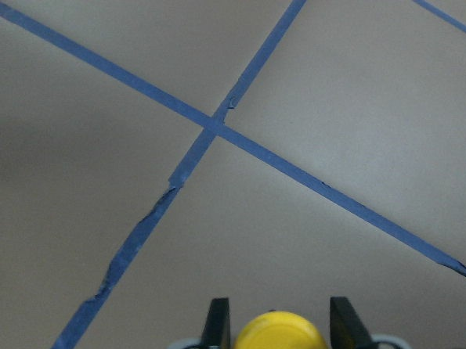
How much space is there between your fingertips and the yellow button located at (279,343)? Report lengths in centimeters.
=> 2.5 cm
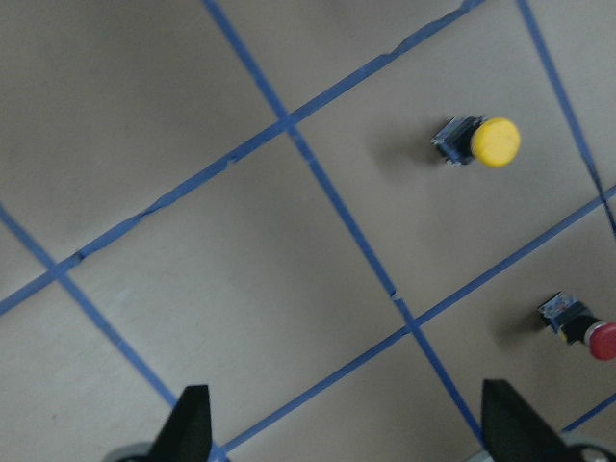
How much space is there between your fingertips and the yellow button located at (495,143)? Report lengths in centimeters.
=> 25.4 cm
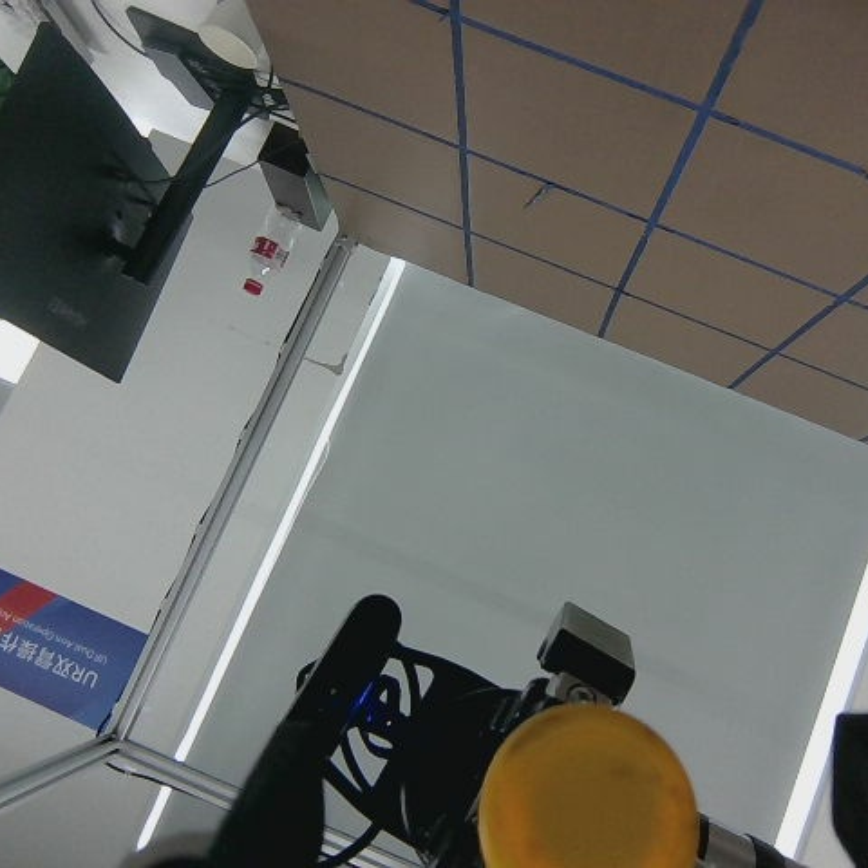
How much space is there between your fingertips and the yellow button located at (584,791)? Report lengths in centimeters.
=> 1.1 cm
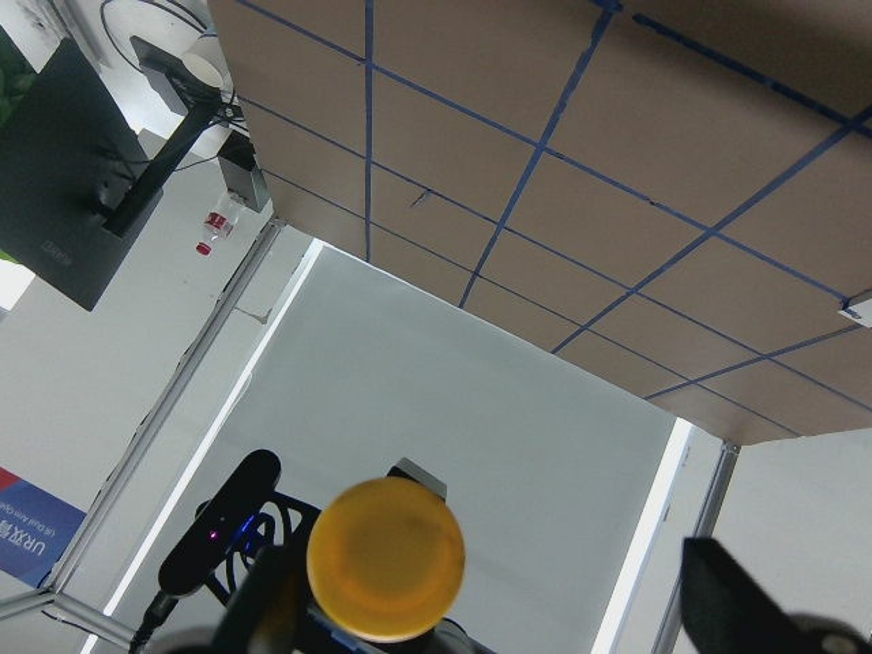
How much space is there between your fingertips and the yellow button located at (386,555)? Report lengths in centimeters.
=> 2.5 cm
